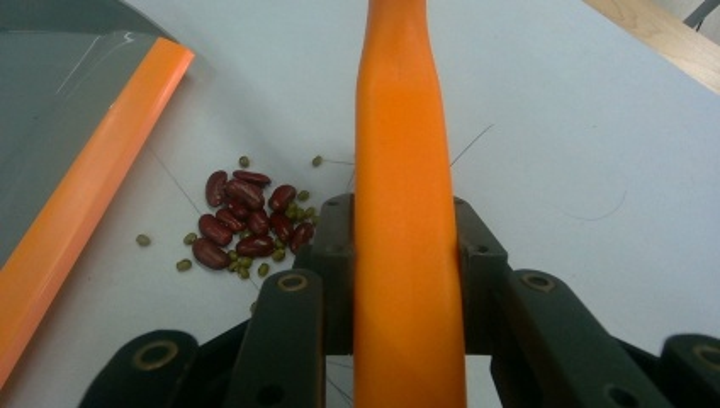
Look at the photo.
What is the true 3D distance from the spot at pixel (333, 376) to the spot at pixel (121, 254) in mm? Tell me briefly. roughly 97 mm
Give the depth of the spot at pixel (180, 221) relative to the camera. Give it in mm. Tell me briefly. Maybe 156 mm.
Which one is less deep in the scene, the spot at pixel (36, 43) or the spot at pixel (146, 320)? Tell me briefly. Closer: the spot at pixel (146, 320)
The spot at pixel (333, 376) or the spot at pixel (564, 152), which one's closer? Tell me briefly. The spot at pixel (333, 376) is closer to the camera.
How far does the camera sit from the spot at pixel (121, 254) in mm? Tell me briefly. About 147 mm from the camera.
